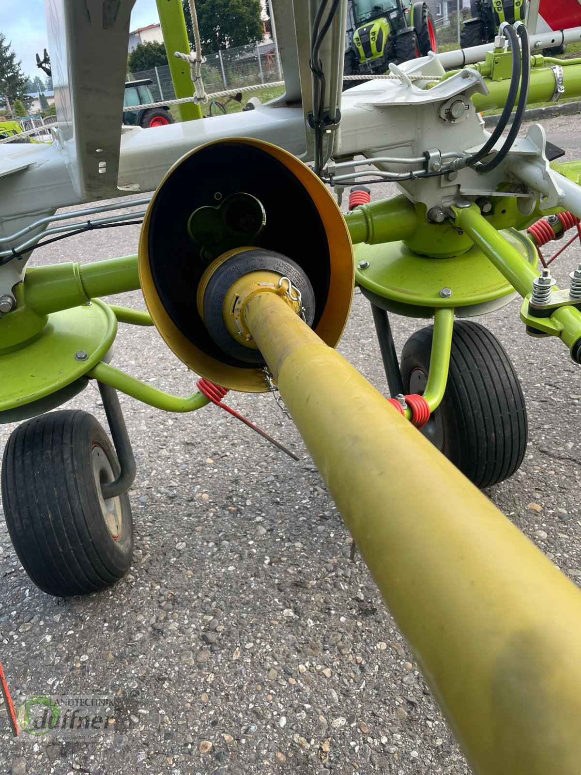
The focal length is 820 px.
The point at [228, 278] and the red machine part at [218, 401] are fifty-one centimetres apart.
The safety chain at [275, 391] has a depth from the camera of one hundred fifty centimetres.
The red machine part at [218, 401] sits one hundred seventy-nine centimetres from the camera.
